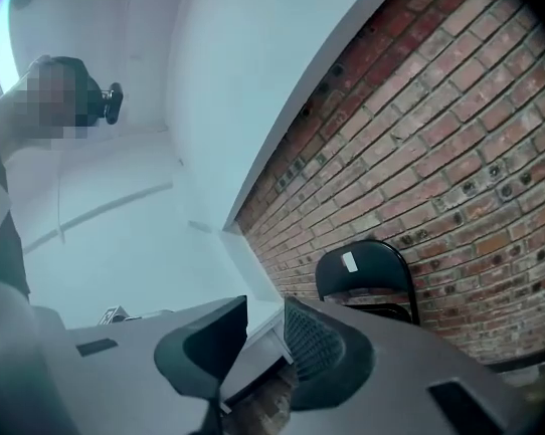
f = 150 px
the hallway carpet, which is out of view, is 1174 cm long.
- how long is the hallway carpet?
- the hallway carpet is 1174 cm long.
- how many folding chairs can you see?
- there's one folding chair.
- Can you tell me which is farther away, point [325, 261] or point [258, 128]?
- point [325, 261]
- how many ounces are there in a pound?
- 16 ounces
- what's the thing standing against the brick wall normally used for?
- it's normally used for sitting on.
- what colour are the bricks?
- mostly reddish brown
